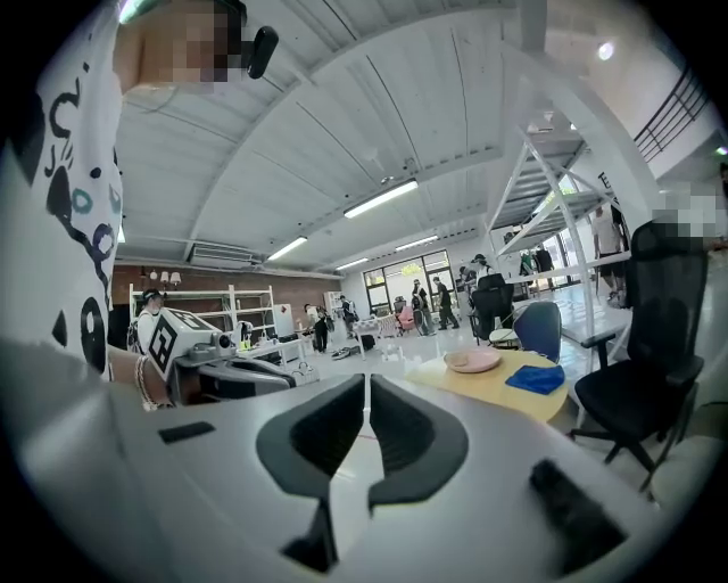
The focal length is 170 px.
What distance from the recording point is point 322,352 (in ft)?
15.048

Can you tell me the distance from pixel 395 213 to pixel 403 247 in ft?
4.453

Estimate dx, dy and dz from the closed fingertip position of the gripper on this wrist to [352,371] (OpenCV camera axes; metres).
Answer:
(-0.256, 1.386, 2.809)

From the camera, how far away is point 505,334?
1527 millimetres

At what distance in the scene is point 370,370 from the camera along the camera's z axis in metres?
2.832

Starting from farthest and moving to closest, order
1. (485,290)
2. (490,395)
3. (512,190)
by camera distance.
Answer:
(485,290)
(512,190)
(490,395)

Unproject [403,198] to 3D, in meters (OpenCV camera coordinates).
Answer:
(0.690, -1.757, 2.980)

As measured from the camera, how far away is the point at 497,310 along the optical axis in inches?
69.07

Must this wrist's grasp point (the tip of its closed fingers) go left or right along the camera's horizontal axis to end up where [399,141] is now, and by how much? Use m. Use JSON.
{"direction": "right", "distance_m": 0.414}

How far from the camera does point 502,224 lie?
82.94 inches

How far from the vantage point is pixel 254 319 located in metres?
4.167

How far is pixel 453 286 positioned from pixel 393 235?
228.1 centimetres

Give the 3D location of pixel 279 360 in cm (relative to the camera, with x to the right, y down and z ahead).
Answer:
(-163.0, 128.2, 288.1)

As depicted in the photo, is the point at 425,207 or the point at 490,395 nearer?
the point at 490,395

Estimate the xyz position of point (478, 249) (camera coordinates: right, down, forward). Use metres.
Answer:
(3.305, -1.237, 4.502)

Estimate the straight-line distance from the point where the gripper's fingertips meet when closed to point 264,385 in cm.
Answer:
10.4

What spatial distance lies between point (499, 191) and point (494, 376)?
3588 millimetres

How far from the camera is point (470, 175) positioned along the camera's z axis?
2.420 meters

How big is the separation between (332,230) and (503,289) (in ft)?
11.057

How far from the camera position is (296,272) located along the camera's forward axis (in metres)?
5.008

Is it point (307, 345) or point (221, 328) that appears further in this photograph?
point (307, 345)

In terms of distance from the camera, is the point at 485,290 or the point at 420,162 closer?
the point at 485,290

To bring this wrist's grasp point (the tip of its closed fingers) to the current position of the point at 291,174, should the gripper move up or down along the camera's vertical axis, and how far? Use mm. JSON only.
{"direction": "up", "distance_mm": 1597}

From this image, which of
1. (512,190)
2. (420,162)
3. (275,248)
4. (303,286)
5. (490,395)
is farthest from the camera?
(303,286)

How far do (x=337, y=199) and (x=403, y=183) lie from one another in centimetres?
118.7

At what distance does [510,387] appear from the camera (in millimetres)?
402

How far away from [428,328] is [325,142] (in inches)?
173.88
